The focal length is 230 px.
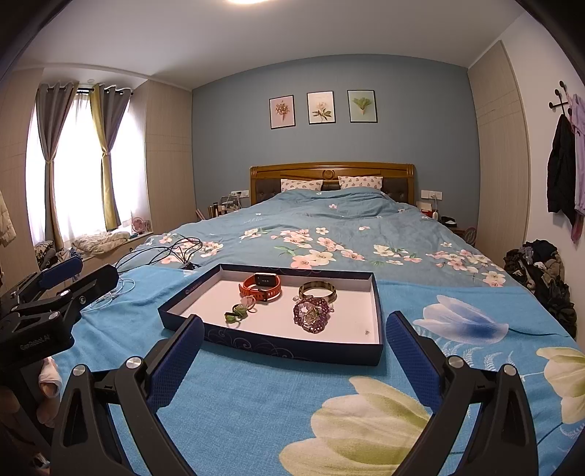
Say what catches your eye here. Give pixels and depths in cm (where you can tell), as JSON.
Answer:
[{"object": "dark screen", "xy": [265, 278], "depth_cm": 40.0}, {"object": "dark greenish-brown bangle", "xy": [316, 290]}]

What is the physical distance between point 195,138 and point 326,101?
1.806m

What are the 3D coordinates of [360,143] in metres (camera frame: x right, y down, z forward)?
(0.699, -1.157, 2.086)

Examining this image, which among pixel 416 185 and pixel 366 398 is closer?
pixel 366 398

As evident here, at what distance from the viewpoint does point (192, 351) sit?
0.296 feet

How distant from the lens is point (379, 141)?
2017 mm

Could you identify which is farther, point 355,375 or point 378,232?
point 378,232

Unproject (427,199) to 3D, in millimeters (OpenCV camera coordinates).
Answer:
(1432, -585, 2048)

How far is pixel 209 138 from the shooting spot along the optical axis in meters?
2.543

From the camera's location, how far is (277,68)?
2007mm

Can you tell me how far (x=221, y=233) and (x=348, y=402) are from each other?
1.132 metres

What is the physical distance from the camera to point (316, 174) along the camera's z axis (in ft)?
7.377

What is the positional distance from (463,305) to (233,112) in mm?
2949

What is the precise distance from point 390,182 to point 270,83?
5.919ft

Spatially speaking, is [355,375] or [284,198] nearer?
[355,375]

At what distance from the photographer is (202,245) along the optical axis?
1.058 metres

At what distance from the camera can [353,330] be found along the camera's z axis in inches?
10.88

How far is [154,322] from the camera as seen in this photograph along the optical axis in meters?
0.292
